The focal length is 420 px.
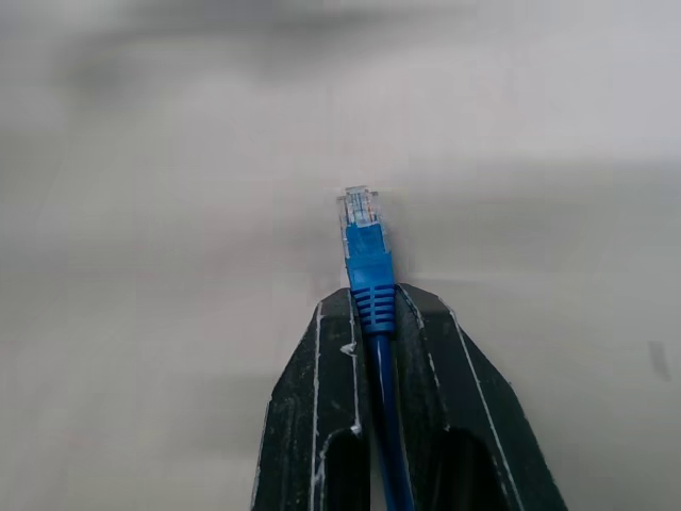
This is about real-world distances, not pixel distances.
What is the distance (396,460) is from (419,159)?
79 millimetres

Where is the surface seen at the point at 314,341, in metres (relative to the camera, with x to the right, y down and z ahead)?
(-0.004, 0.015, 0.073)

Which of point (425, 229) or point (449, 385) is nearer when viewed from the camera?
point (449, 385)

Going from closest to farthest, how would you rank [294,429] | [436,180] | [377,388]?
[294,429]
[377,388]
[436,180]

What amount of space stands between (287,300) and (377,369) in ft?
0.102

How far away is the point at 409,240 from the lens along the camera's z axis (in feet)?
0.362

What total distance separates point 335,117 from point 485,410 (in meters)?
0.096

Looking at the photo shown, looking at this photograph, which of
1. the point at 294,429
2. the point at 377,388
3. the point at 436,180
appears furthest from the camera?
the point at 436,180

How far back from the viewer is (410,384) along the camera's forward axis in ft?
0.247

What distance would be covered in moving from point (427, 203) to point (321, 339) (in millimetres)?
57

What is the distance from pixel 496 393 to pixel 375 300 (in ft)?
0.110

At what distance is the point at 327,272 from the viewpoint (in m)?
0.109

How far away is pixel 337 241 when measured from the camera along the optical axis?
0.366 feet

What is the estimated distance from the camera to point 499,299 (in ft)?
0.335

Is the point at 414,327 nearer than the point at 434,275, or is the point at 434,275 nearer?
the point at 414,327

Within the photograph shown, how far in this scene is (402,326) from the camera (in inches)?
3.28

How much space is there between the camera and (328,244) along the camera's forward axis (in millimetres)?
112

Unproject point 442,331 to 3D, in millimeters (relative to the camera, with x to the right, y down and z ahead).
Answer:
(18, 13, 72)

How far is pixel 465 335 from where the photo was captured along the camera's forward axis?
73 millimetres

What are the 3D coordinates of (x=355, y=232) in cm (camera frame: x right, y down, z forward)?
(0.5, -0.6, 10.3)

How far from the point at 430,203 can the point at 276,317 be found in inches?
2.00

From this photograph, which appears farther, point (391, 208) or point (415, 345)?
point (391, 208)

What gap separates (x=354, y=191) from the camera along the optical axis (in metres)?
0.114
